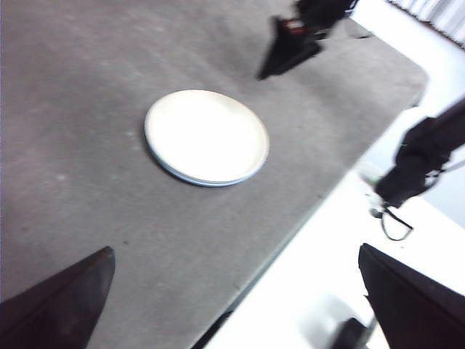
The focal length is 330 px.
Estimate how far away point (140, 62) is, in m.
0.65
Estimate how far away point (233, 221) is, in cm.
49.9
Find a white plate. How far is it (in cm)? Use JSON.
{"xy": [206, 136], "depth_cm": 56.9}
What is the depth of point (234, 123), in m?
0.60
